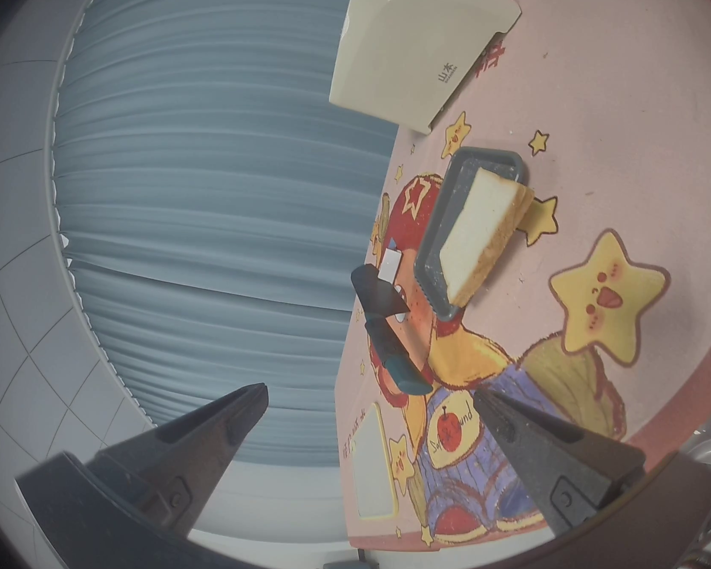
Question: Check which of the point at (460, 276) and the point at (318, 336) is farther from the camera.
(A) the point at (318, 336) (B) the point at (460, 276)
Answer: (A)

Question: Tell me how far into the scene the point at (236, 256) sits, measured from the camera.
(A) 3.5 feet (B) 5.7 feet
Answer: (A)

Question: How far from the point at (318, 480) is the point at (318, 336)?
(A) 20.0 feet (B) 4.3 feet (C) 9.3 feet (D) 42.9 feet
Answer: (C)

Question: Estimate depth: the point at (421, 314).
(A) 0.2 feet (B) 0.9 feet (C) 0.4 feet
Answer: (B)

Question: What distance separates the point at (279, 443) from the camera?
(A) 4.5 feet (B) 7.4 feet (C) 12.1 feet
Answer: (B)

